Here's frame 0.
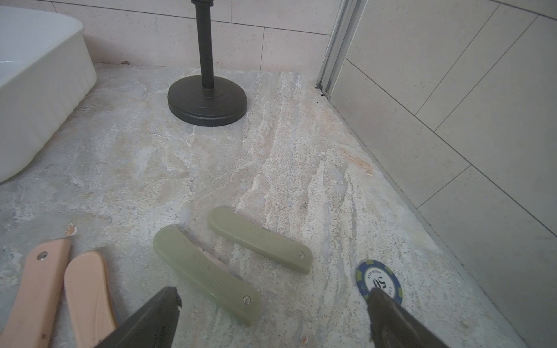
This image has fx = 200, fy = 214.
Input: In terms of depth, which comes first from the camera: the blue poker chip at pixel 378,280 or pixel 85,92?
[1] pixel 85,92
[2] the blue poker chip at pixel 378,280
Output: 2
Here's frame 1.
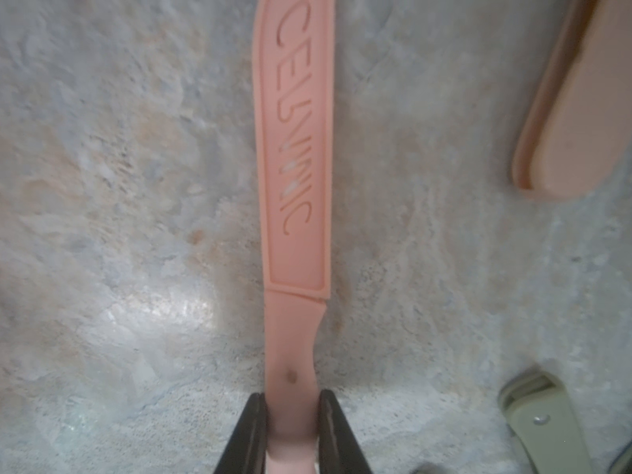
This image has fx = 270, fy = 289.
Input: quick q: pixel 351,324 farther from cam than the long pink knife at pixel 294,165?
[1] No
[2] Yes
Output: 2
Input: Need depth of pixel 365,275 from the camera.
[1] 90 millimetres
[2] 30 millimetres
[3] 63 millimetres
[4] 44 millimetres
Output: 1
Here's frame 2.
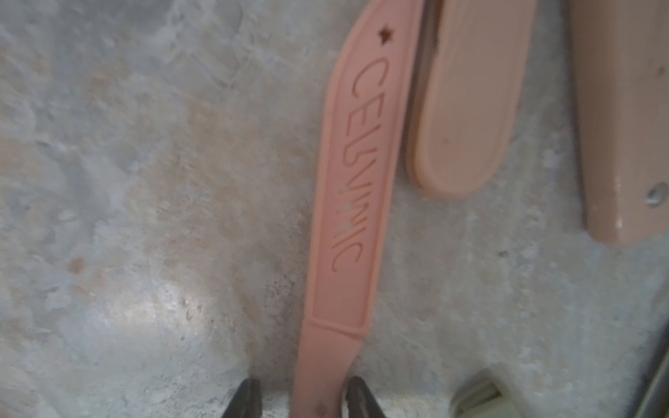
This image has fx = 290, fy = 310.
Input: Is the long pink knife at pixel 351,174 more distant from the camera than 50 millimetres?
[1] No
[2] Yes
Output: 2
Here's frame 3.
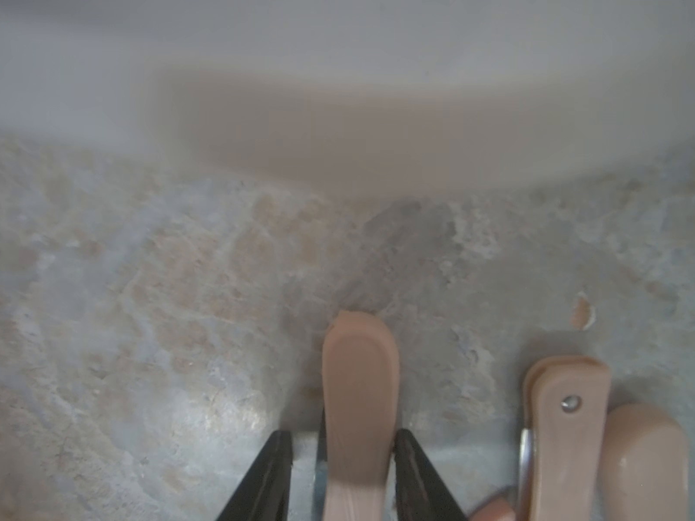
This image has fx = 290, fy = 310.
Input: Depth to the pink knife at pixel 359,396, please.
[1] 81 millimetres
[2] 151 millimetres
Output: 1
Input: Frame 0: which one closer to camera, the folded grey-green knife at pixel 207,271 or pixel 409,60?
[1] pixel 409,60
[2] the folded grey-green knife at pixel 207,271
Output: 2
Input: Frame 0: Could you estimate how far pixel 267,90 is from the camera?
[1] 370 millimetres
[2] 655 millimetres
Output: 1
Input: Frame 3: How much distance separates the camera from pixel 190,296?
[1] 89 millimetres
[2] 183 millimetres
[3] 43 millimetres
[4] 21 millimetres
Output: 1
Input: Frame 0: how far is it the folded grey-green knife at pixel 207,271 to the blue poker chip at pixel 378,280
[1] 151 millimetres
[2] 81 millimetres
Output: 1
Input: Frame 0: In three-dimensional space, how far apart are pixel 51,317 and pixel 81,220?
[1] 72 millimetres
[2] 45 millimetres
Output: 1
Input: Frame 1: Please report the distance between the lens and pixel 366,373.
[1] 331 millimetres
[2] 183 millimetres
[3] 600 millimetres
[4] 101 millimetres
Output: 4
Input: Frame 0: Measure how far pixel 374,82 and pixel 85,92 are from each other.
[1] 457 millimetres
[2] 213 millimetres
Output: 1
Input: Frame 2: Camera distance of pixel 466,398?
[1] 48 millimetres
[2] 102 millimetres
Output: 2
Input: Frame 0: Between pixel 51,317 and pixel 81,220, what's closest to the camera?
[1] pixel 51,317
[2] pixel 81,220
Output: 1
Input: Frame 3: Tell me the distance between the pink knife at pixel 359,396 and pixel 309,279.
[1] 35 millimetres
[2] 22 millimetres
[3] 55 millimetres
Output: 1
